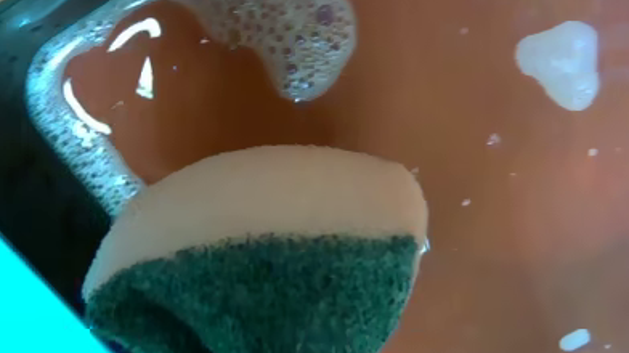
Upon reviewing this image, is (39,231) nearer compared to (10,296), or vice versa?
(39,231)

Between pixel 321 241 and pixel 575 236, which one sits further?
pixel 575 236

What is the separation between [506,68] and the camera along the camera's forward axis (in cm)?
14.8

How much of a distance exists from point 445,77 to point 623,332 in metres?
0.121

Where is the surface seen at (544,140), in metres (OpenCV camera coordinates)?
(0.068, -0.011, 0.158)

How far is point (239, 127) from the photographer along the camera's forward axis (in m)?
0.145

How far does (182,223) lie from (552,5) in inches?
4.65

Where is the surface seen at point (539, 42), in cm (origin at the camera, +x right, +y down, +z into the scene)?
(6.1, -3.6, 14.6)

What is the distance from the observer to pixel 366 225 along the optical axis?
7.6 centimetres

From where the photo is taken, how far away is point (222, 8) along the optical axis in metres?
0.132

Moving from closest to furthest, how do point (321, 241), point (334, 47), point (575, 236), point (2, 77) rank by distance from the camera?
point (321, 241) < point (2, 77) < point (334, 47) < point (575, 236)

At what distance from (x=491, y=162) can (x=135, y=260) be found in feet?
0.379

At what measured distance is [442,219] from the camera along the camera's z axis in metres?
0.165

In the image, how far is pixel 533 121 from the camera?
0.509ft

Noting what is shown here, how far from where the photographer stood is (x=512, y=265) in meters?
0.174

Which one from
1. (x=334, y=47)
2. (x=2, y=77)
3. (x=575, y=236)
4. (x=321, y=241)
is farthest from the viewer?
(x=575, y=236)

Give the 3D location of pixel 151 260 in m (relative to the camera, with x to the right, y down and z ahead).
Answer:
(-0.024, 0.013, 0.076)

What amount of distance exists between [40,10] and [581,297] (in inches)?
7.27

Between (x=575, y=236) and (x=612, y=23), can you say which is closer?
(x=612, y=23)

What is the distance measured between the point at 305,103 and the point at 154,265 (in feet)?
0.261

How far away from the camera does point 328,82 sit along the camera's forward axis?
143mm

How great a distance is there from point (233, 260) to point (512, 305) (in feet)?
0.456

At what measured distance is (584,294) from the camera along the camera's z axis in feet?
0.597
